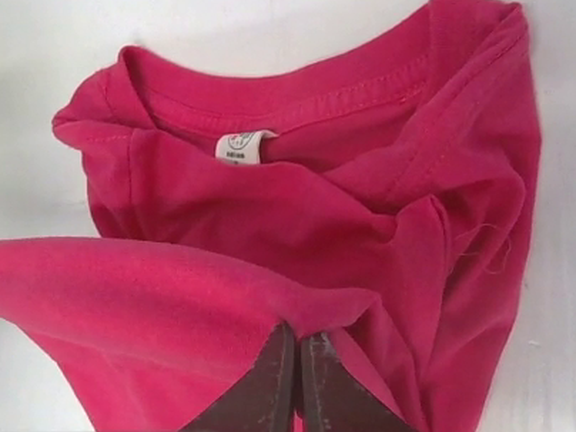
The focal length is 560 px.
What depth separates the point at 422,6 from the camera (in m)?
0.253

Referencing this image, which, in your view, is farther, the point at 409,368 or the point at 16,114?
the point at 16,114

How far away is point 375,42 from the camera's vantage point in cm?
26.6

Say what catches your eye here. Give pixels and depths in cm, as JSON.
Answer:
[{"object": "t-shirt", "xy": [315, 193], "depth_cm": 26.8}]

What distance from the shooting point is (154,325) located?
0.204 metres

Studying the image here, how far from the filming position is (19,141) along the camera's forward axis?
39.0 centimetres

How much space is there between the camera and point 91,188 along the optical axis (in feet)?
1.109

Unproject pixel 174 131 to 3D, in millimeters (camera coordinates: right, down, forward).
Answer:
(-64, -46, 321)

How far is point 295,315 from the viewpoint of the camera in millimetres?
165

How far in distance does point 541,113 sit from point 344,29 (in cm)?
10.0

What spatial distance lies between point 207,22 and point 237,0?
0.070 ft

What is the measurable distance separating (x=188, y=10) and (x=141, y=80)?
48 mm

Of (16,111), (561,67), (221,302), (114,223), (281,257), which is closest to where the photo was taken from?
(221,302)

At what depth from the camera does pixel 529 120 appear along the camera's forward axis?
232mm

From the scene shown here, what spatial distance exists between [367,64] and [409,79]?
2.3 centimetres

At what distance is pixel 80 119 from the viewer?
0.343 metres

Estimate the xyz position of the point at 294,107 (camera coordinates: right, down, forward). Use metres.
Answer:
(0.003, -0.054, 0.287)

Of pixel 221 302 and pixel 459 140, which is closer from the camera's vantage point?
pixel 221 302
